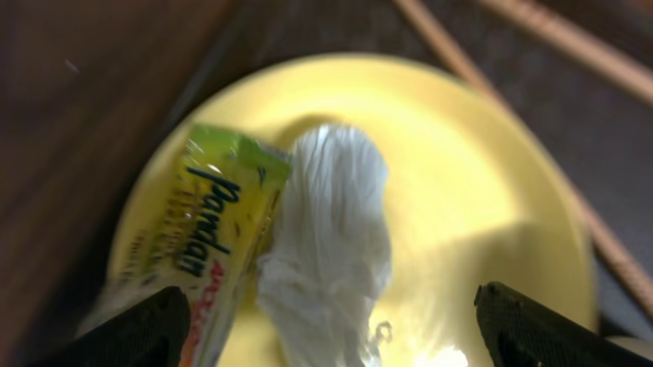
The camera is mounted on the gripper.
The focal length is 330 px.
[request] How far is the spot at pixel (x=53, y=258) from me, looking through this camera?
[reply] 152 mm.
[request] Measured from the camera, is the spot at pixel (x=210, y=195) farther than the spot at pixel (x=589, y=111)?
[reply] No.
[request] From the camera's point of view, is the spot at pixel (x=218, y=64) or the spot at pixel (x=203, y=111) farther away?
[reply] The spot at pixel (x=218, y=64).
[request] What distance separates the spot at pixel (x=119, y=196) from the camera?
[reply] 153 mm.
